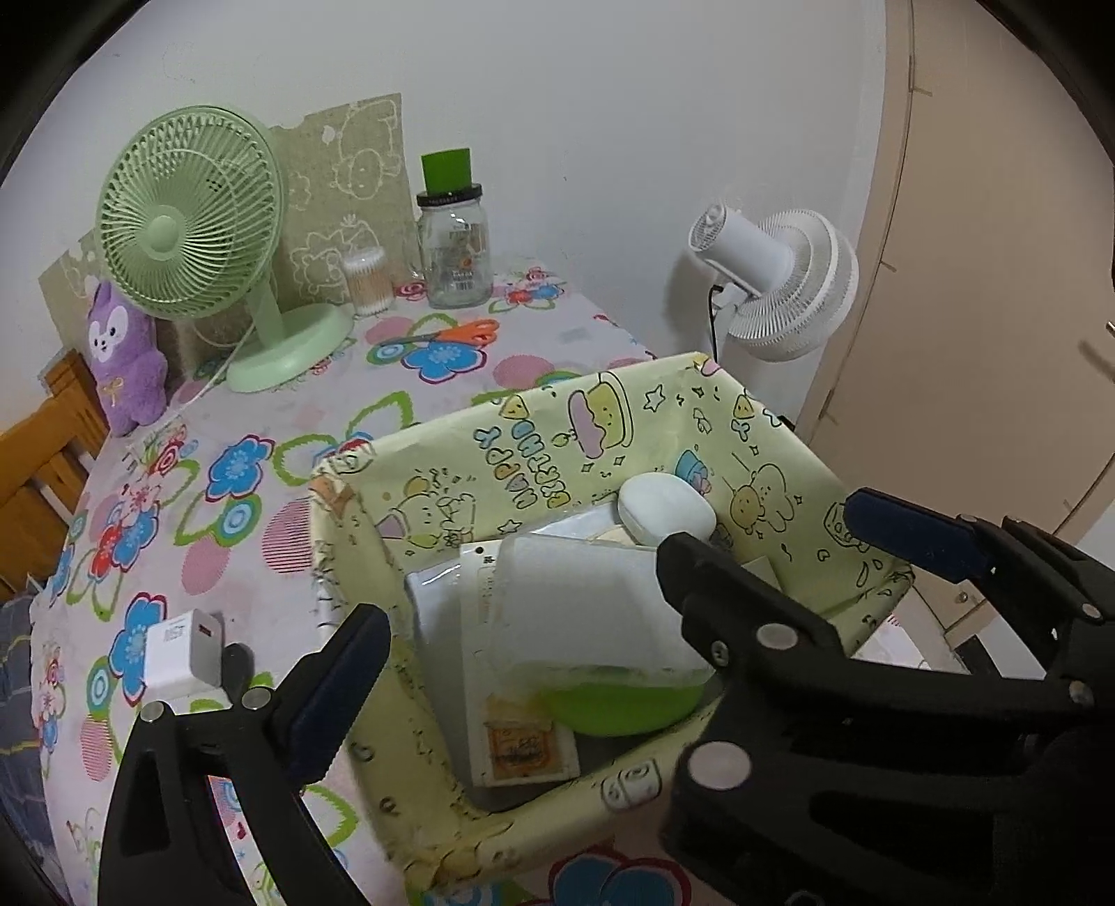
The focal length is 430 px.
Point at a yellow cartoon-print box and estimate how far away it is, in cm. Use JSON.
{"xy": [558, 433], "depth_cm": 19.5}
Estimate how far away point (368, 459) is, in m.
0.159
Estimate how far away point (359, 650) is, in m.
0.090
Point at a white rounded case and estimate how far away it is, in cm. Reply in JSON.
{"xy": [666, 509], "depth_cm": 21.3}
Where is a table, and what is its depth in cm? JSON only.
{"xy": [293, 419], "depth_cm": 33.0}
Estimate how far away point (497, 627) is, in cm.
13.9
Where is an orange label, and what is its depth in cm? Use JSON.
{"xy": [520, 746], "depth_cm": 14.7}
